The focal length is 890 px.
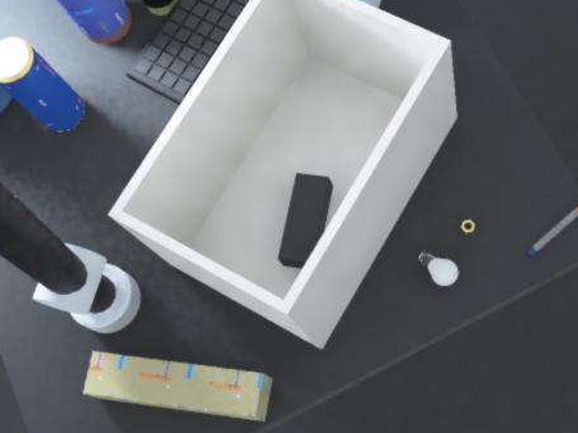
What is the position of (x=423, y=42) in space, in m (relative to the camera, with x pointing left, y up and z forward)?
(-0.129, 0.166, 0.849)

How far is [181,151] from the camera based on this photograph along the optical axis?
89.6 cm

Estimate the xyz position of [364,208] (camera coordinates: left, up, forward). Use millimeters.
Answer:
(-72, 8, 840)

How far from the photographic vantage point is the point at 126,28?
1.116 meters

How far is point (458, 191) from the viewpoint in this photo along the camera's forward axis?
964mm

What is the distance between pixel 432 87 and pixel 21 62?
0.436 m

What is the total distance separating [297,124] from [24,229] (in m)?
0.406

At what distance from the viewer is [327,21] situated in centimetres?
93.2

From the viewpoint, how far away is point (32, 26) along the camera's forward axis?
1152 mm

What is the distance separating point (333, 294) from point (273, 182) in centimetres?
18.3

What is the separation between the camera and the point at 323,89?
3.397ft

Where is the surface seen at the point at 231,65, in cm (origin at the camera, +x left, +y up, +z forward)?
(5.7, 15.0, 90.3)

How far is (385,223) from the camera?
3.052 feet

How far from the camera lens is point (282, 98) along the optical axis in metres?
1.041

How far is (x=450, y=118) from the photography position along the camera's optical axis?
968mm
